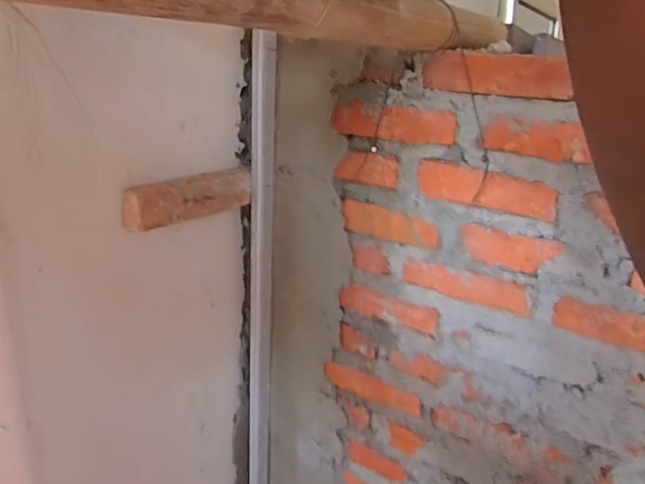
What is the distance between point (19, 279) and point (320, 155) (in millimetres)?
460

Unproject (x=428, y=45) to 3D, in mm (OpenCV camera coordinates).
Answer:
(131, -242, 618)

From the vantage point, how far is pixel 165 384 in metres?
0.840

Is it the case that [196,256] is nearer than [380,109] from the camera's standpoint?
No

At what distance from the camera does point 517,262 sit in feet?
2.216

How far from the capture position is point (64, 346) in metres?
0.684

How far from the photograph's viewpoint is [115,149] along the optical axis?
0.684 meters

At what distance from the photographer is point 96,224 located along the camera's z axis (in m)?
0.688

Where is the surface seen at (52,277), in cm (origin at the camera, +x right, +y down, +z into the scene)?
(-35.1, 4.6, 65.2)

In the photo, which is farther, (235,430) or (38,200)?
(235,430)

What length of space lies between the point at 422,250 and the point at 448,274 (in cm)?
5.2

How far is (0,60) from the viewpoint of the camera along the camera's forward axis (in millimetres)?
540

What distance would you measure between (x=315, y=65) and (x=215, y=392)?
24.41 inches

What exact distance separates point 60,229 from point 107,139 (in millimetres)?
133

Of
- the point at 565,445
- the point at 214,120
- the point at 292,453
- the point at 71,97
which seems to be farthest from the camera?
the point at 292,453

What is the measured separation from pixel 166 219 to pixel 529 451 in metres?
0.623

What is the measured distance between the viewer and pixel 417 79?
2.255 feet

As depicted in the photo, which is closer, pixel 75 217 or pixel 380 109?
pixel 75 217

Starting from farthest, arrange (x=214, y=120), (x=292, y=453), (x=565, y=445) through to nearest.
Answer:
(x=292, y=453) > (x=214, y=120) > (x=565, y=445)

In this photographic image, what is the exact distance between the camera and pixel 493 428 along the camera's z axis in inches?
29.32

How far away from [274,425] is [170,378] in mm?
275

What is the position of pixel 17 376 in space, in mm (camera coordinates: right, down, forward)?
(-387, 170, 636)

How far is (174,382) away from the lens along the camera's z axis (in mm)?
856
